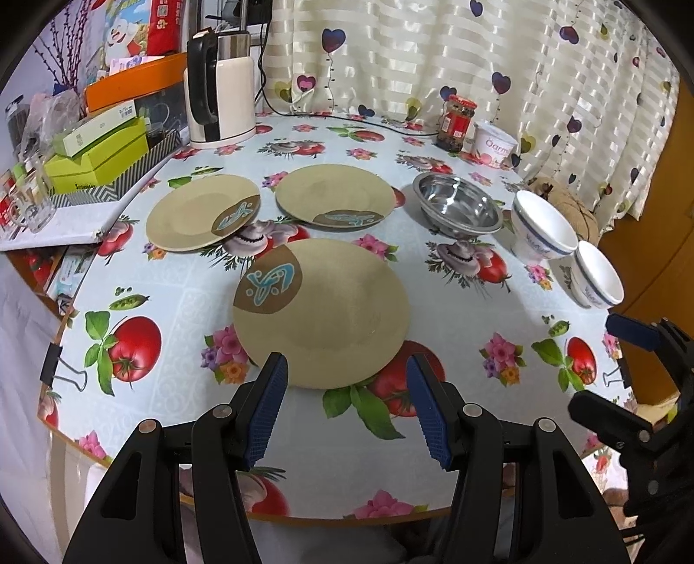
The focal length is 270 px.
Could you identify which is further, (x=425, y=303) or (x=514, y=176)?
(x=514, y=176)

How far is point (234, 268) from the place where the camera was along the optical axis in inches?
9.74

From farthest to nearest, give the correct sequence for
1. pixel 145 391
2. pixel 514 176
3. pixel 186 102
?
1. pixel 514 176
2. pixel 186 102
3. pixel 145 391

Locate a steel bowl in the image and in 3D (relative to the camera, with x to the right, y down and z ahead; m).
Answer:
(457, 209), at (0.159, -0.117, 0.343)

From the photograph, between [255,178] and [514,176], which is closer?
[255,178]

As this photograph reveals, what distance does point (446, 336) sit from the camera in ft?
0.751

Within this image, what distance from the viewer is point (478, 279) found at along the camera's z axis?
27.7cm

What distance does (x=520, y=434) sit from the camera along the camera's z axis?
0.204 ft

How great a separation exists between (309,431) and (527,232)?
311 millimetres

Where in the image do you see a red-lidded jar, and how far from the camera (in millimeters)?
[455, 123], 458 millimeters

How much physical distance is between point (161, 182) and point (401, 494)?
50.0 cm

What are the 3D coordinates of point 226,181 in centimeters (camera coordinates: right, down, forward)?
(-16.0, -14.8, 31.2)

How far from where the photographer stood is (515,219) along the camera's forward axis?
0.913 feet

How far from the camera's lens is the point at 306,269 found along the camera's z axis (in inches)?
9.78

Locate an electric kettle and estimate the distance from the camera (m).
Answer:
(219, 89), 0.325 m

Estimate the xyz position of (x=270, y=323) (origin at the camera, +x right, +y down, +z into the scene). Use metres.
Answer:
(-0.061, 0.026, 0.212)

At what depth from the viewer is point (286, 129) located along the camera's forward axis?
1.604ft

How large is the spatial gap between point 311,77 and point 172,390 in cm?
69.7

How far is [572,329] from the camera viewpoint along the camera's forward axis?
24.9cm

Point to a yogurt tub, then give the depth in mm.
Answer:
(494, 143), 463 mm

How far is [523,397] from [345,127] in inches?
23.47
